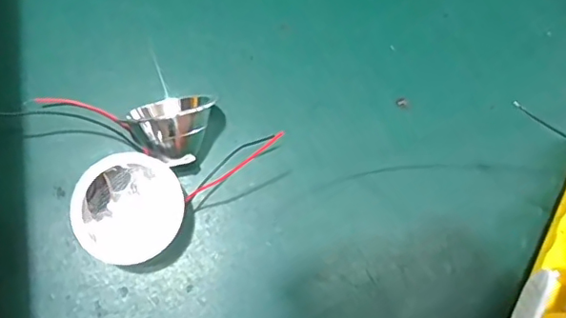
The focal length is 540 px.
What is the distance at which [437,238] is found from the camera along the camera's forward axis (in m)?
0.258

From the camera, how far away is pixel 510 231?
263 millimetres

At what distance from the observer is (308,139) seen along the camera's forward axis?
0.262 m

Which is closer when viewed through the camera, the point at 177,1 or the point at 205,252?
the point at 205,252

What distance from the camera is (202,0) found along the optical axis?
0.907 ft

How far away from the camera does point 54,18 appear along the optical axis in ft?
0.857

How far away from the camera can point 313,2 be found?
0.924 ft

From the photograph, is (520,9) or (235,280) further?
(520,9)

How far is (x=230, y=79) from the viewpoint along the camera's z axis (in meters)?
0.266

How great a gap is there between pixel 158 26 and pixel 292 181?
10.4 centimetres

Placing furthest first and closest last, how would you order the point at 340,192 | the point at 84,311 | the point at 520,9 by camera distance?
1. the point at 520,9
2. the point at 340,192
3. the point at 84,311

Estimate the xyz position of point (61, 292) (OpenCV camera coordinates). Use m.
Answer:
(-0.097, 0.058, 0.233)

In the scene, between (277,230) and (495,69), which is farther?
(495,69)

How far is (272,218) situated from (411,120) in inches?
3.31

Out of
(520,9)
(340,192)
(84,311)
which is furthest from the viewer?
(520,9)

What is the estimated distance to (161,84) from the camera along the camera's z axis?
262 mm

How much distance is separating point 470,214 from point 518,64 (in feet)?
0.272

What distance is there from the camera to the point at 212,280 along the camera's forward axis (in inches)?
9.57

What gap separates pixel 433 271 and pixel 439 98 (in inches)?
3.31

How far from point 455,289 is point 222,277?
0.339ft

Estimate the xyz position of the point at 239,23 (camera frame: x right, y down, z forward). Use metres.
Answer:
(-0.023, -0.070, 0.275)

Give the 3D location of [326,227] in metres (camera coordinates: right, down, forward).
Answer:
(0.019, 0.031, 0.253)

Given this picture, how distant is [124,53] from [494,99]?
185 mm
